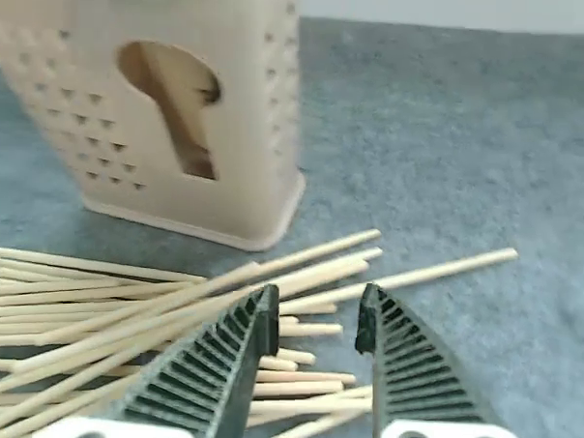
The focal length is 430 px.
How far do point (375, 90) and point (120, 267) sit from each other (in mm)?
239

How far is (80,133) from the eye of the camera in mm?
232

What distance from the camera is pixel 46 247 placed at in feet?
0.900

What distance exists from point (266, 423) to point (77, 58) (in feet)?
0.593

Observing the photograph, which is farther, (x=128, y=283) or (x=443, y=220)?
(x=443, y=220)

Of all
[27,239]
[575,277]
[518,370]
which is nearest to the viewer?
[518,370]

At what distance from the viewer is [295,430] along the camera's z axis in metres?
0.197

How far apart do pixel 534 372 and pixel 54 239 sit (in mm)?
281

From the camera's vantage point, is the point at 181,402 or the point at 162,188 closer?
the point at 181,402

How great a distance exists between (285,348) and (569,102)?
29.6 centimetres

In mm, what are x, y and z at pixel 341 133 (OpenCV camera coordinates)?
(38, -64, 327)

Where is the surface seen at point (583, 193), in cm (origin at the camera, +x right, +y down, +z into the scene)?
(19.0, -1.6, 27.9)

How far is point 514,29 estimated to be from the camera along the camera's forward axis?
40.9cm

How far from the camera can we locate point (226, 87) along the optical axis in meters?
0.170

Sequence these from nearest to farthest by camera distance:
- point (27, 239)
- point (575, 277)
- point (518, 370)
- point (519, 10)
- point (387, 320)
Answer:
point (387, 320) < point (518, 370) < point (575, 277) < point (27, 239) < point (519, 10)

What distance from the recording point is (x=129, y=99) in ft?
0.637

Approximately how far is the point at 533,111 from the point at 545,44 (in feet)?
0.342

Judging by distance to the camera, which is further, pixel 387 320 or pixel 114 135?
pixel 114 135

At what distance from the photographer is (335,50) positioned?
39.8cm

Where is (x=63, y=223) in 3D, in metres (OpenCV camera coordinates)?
(-0.146, 0.003, 0.285)

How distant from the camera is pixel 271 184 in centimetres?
22.2

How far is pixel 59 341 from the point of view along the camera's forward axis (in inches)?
8.81

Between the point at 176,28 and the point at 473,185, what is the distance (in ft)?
0.704
